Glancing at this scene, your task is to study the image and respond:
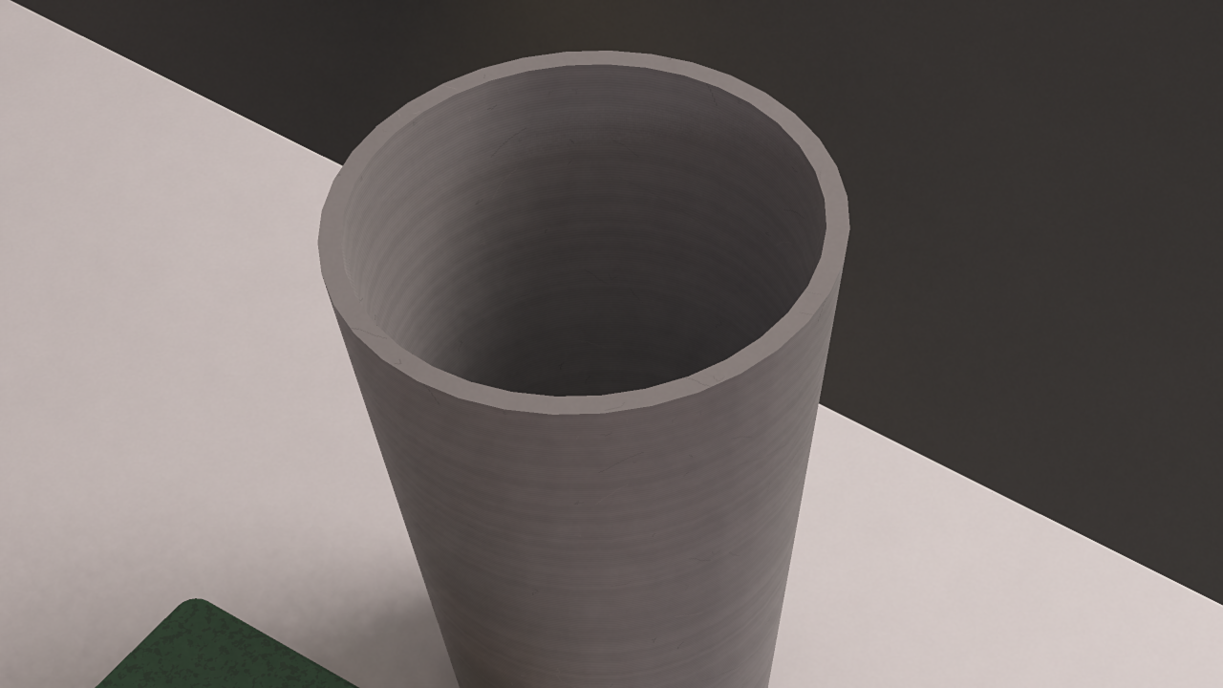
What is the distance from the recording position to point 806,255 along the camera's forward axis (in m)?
0.349

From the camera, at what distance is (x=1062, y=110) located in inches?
55.90

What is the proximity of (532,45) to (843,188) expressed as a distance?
1.154 metres

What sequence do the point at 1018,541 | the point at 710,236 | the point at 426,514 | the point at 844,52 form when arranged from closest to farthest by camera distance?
the point at 426,514, the point at 710,236, the point at 1018,541, the point at 844,52

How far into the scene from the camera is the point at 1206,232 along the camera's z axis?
134.7 centimetres

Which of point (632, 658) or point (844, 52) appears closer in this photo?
point (632, 658)

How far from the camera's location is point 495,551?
341 mm

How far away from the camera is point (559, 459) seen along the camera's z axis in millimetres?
320

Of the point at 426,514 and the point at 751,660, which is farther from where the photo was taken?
the point at 751,660

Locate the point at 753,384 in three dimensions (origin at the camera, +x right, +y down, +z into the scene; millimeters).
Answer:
(18, 5, 320)

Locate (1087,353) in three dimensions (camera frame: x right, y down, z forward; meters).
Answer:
(0.238, 0.005, 1.290)

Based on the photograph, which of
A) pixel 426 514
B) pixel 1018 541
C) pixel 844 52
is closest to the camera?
pixel 426 514

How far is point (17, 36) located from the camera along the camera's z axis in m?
0.523

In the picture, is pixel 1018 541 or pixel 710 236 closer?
pixel 710 236

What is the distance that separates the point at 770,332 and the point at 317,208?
18.0cm

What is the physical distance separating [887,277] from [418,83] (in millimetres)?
304

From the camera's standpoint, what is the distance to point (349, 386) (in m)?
0.450

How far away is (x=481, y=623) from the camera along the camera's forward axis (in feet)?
1.180

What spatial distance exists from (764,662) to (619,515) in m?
0.064

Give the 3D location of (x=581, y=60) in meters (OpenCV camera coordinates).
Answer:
(-0.004, -0.039, 0.359)

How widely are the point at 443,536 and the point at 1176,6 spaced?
1.204 m

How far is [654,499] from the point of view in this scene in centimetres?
32.8

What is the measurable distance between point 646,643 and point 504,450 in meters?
0.048
